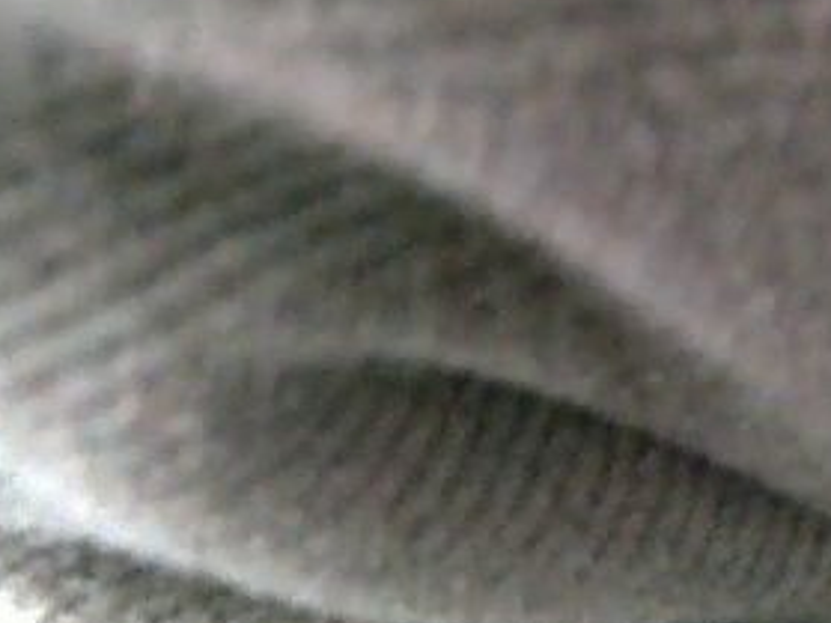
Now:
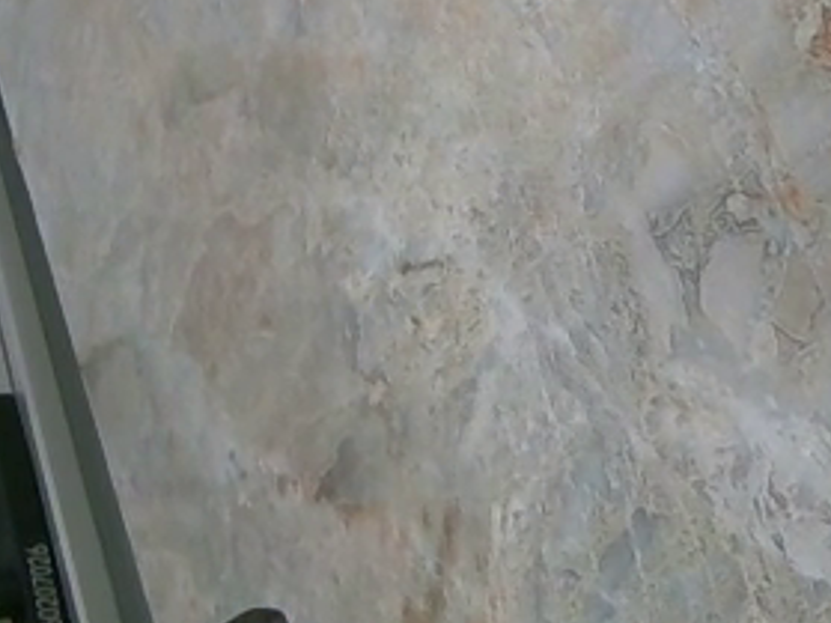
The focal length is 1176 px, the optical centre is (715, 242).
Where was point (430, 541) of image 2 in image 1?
out of view
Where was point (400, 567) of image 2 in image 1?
out of view
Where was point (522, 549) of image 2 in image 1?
out of view
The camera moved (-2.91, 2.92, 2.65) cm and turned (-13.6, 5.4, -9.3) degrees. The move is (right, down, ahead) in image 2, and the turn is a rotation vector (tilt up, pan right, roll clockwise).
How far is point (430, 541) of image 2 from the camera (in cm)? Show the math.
In image 1: out of view, so can't triangulate
Estimated depth ~ 19.2 cm
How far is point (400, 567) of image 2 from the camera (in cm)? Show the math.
In image 1: out of view, so can't triangulate
Estimated depth ~ 19.8 cm
